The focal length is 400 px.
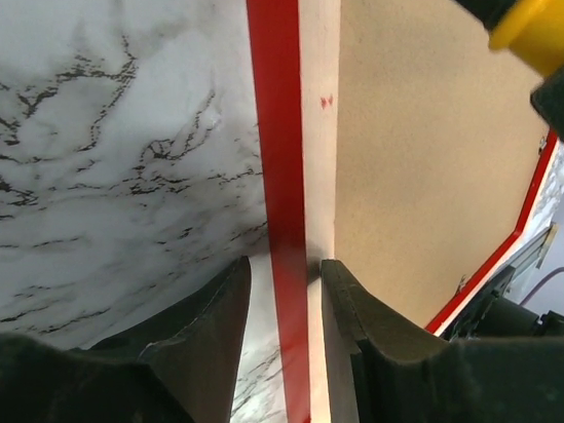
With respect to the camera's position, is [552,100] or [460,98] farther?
[460,98]

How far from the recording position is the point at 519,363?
3.1cm

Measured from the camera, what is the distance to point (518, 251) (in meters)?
0.560

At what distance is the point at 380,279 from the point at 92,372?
209 mm

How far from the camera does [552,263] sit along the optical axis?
695 mm

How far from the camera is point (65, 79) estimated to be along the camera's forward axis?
0.287 ft

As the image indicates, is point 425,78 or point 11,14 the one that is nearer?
point 11,14

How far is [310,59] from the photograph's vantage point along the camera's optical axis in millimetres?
110

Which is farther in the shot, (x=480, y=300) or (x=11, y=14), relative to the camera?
(x=480, y=300)

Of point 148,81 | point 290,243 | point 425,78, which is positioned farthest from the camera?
point 425,78

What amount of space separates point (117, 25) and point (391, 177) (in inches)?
5.51

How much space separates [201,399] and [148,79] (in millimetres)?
75

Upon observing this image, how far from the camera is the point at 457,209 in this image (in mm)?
283

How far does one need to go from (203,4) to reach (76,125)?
0.043 meters

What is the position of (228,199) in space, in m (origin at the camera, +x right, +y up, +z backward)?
(-0.017, 0.004, -0.134)

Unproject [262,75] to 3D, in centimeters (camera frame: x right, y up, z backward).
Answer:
(-0.6, 4.0, -11.8)

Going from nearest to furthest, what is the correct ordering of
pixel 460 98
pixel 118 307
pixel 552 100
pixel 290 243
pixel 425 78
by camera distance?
pixel 552 100
pixel 118 307
pixel 290 243
pixel 425 78
pixel 460 98

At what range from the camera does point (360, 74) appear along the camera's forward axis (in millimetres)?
148

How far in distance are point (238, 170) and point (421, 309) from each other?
0.246 m

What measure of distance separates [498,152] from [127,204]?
10.86 inches

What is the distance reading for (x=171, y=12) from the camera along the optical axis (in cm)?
9.7

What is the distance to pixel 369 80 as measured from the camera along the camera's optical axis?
0.153 meters

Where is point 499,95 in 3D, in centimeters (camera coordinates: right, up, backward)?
(13.9, 7.4, -24.9)
